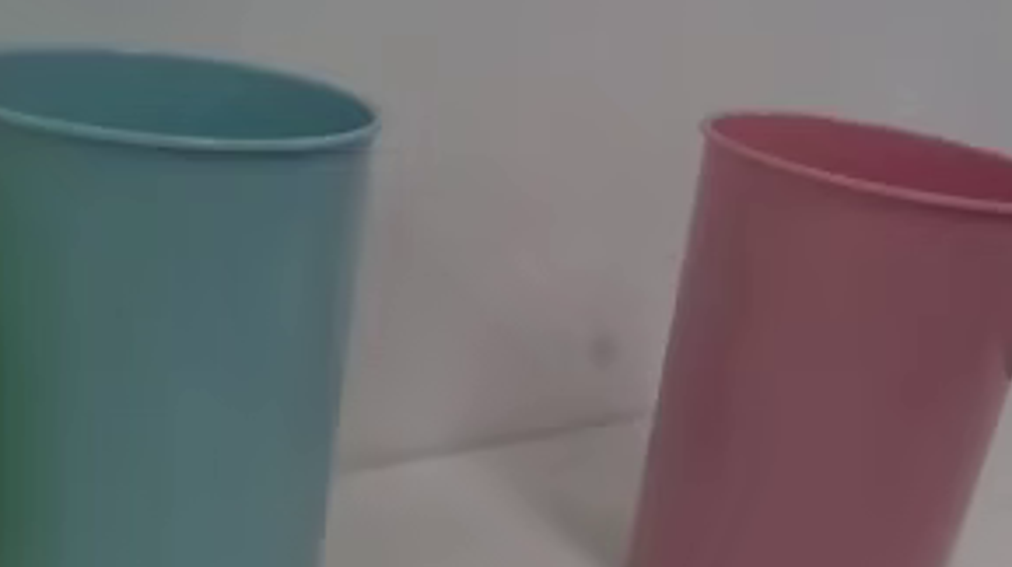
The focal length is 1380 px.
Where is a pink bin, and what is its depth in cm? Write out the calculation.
Position in the image: (842, 393)
Endpoints: (662, 361), (993, 435)
Apparent span = sqrt((993 - 662)**2 + (435 - 361)**2) = 339 px
Actual span ~ 15.0 cm
Depth = focal length * actual span / apparent span = 1380 * 15.0 / 339 = 61.1 cm
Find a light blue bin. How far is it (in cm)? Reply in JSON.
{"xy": [145, 369], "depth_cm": 47.8}
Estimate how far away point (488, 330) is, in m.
0.761
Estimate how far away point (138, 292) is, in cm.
46.4
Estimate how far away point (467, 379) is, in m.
0.768
